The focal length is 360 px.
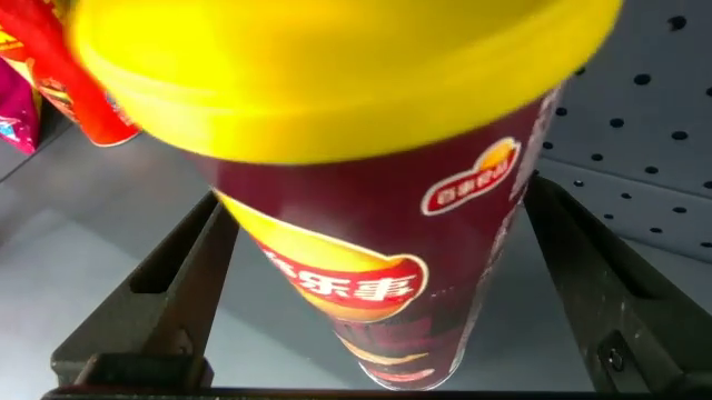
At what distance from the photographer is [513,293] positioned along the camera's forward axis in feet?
0.75

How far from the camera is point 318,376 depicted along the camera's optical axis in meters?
0.21

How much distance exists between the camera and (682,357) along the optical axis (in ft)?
0.22

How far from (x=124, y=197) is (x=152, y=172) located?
1.25 inches

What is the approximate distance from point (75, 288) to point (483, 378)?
0.947 feet

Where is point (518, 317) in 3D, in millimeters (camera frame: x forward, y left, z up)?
(219, -97, -69)

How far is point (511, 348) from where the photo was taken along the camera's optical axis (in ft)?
0.69

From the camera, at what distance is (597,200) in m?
0.23

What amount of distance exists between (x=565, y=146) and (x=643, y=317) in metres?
0.15

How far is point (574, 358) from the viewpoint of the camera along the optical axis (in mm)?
204

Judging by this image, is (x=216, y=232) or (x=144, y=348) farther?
(x=216, y=232)

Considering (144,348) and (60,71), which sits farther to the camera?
(60,71)

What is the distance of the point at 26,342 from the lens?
251mm

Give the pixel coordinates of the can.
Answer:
[378, 267]

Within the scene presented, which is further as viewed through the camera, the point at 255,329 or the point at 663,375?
the point at 255,329

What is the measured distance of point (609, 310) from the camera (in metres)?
0.08

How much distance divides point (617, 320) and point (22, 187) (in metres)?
0.46

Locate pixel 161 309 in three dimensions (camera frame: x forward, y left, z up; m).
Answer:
(0.074, 0.039, -0.022)
